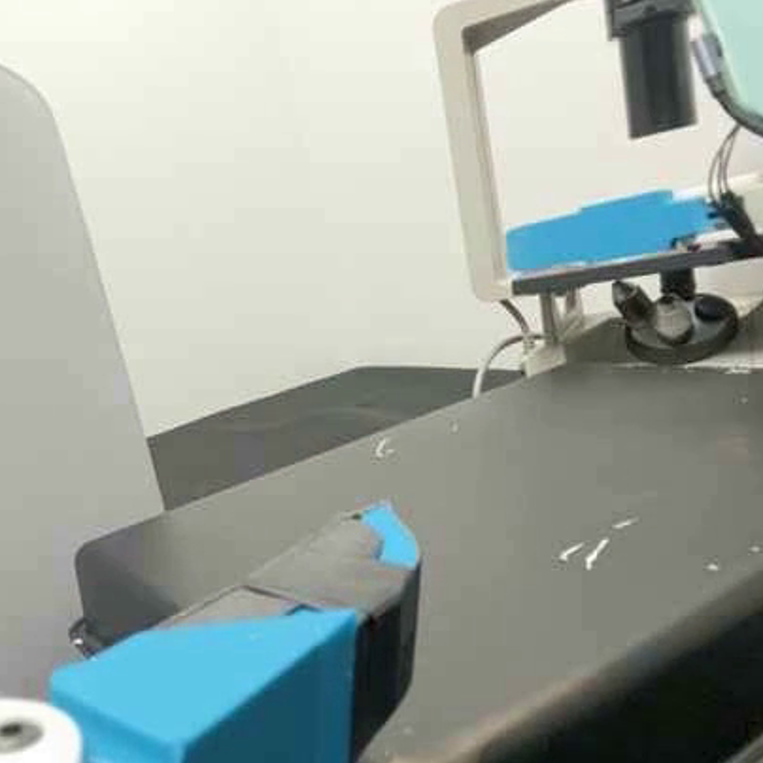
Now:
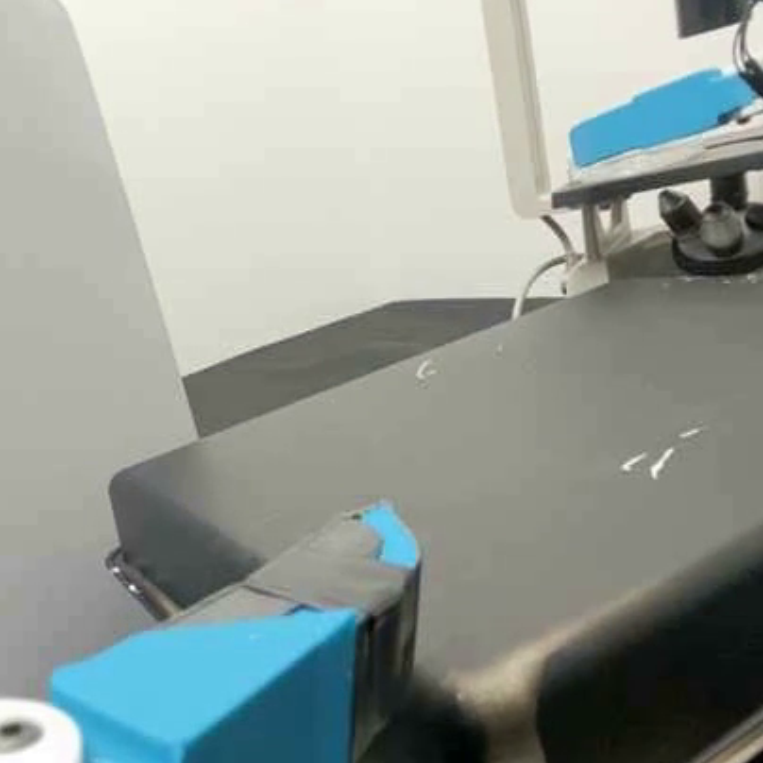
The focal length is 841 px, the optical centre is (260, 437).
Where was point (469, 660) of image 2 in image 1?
[411, 748]
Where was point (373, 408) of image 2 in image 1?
[333, 486]
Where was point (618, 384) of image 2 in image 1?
[562, 471]
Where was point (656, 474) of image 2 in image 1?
[590, 565]
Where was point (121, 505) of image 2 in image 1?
[87, 576]
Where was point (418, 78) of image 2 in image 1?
[387, 156]
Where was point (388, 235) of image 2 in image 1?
[357, 302]
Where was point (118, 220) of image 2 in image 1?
[92, 299]
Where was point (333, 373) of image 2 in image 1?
[302, 435]
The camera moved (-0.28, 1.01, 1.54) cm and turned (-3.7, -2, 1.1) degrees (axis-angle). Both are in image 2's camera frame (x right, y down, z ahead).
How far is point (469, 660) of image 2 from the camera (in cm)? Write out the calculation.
In image 1: (411, 748)
Lens distortion: small
Corrected for the turn = (411, 748) rotated by (3.7, 2, -1.1) degrees = (443, 686)
Disparity in x = 443 - 469 = -26 px
Pixels from centre = 443 - 260 = 183 px
Depth = (focal length * move right - pixels from centre * move ahead) / disparity = (841 * (-0.28) - 183 * 1.54) / (-26) = (-235.48 - 281.82) / (-26) = -517.3 / (-26) = 19.9 cm
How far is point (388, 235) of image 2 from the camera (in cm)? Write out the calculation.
In image 1: (357, 302)
Lens distortion: small
Corrected for the turn = (357, 302) rotated by (3.7, 2, -1.1) degrees = (385, 243)
Disparity in y = 243 - 235 = 8 px, too small to triangulate
Estimated depth ≈ 180.7 cm
